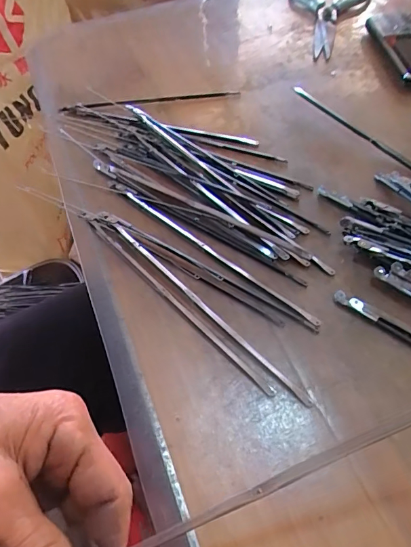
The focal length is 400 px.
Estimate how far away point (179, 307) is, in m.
0.257
